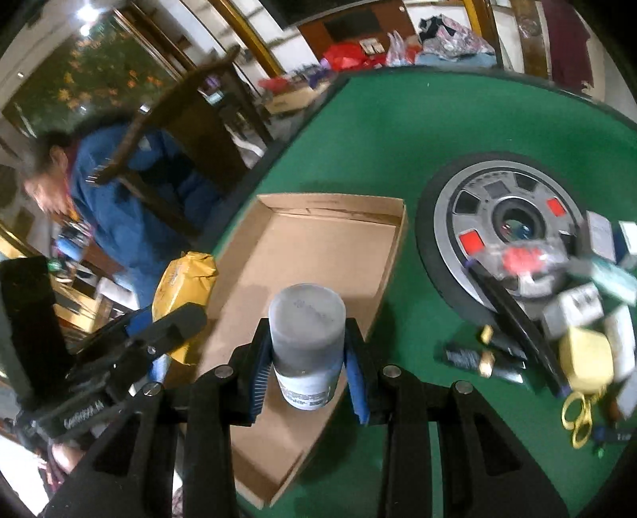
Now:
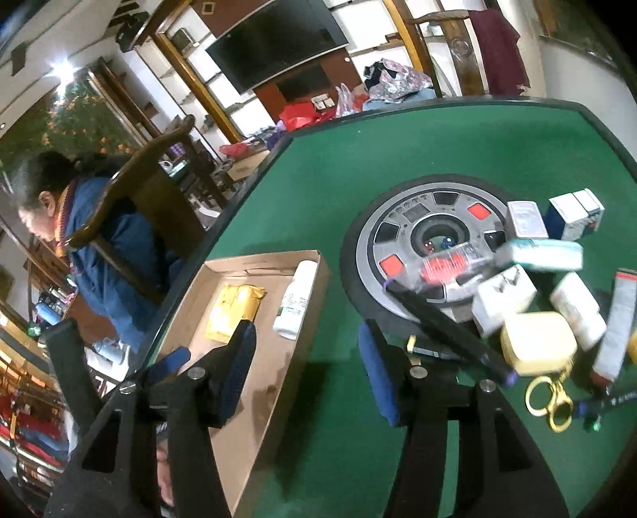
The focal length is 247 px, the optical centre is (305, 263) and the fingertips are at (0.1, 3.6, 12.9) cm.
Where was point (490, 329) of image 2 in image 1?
[555, 336]
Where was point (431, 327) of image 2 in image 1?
[507, 321]
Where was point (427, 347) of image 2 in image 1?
[501, 341]
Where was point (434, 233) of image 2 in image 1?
[511, 216]
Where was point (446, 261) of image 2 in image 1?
[527, 254]
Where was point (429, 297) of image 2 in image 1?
[506, 287]
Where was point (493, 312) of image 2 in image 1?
[567, 323]
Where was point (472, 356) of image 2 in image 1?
[540, 359]
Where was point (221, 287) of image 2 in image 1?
[274, 224]
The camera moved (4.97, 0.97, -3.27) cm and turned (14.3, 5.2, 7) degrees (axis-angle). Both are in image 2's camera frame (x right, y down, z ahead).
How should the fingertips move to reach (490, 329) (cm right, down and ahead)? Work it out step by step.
In image 1: (555, 336)
Lens distortion: too large to triangulate
Depth ≈ 13.7 cm
Right of the camera ≈ 13.4 cm
Down from the camera ≈ 4.8 cm
From the fingertips = (right, down, depth) − fingertips = (13.4, 4.8, 13.7) − (0.1, 3.6, 12.9) = (13.3, 1.2, 0.8) cm
Between the fingers? no
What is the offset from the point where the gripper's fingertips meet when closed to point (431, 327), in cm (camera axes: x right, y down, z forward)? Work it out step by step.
In image 1: (507, 321)
Lens distortion: too large to triangulate
Depth ≈ 17.2 cm
Right of the camera ≈ 9.9 cm
Down from the camera ≈ 5.1 cm
From the fingertips = (right, down, depth) − fingertips = (9.9, 5.1, 17.2) − (0.1, 3.6, 12.9) = (9.8, 1.5, 4.3) cm
Between the fingers? no
